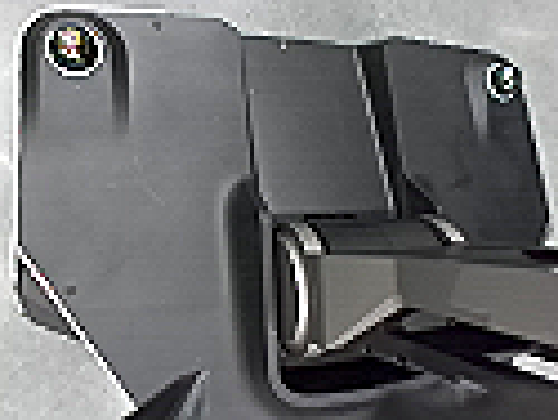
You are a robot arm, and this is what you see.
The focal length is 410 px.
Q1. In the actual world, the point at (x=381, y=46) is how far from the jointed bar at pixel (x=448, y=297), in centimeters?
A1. 41.2 centimeters

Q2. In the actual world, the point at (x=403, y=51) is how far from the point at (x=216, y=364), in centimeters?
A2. 45.8 centimeters

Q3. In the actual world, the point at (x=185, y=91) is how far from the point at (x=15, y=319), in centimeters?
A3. 48.6 centimeters

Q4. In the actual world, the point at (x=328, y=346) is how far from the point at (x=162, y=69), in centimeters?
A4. 32.4 centimeters

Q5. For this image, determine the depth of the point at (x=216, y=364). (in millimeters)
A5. 382 millimeters

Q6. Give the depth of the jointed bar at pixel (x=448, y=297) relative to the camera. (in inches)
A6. 9.3 inches

